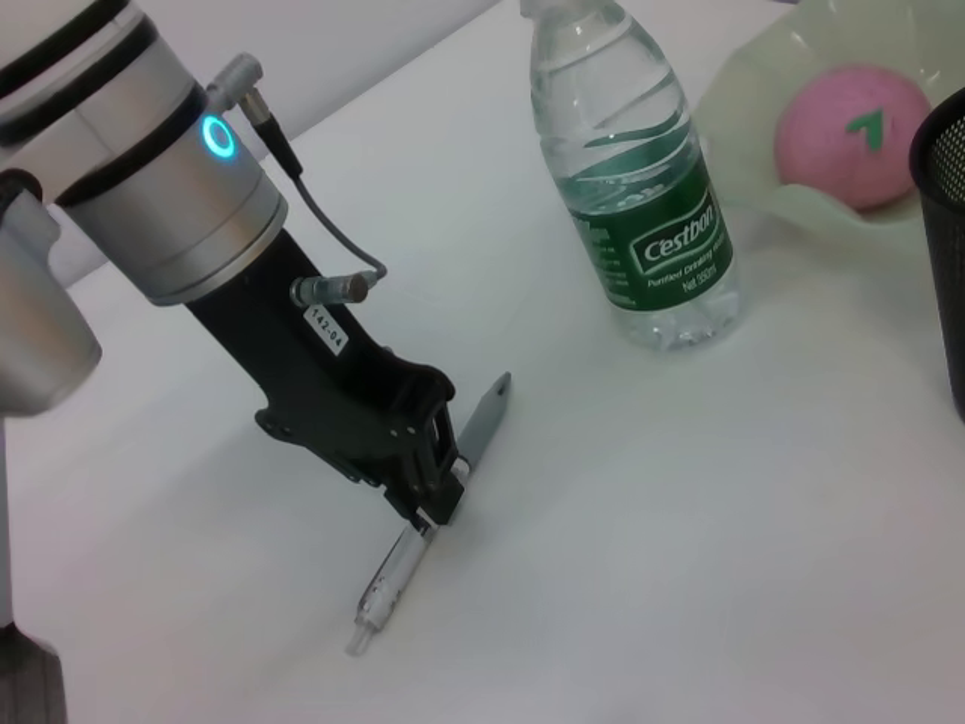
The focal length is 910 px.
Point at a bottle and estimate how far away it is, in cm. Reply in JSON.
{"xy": [634, 183], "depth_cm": 35.1}
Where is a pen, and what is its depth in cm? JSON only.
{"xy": [395, 582], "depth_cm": 37.0}
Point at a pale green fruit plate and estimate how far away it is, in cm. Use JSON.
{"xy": [781, 101], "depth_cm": 45.3}
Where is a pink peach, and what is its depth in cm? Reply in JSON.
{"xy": [852, 134], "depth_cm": 39.1}
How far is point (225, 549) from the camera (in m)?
0.45
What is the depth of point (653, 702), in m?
0.30
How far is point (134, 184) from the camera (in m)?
0.26
